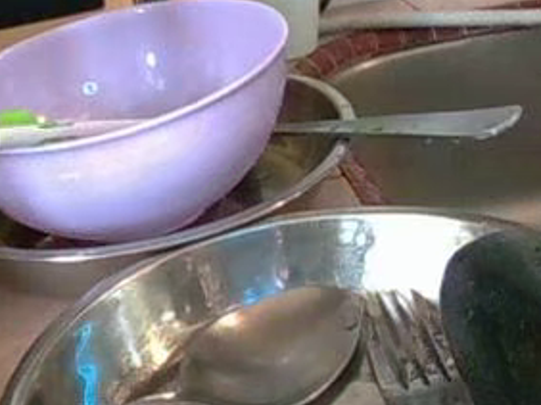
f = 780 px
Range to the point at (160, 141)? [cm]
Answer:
About 24.6 cm
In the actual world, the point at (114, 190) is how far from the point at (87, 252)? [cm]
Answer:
About 2.3 cm
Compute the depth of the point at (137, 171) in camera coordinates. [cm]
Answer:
About 25.0 cm
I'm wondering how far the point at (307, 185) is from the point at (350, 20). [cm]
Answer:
About 26.7 cm
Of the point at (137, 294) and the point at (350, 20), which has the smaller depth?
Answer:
The point at (137, 294)
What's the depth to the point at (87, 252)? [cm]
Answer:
About 24.3 cm
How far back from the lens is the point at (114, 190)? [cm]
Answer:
About 25.3 cm
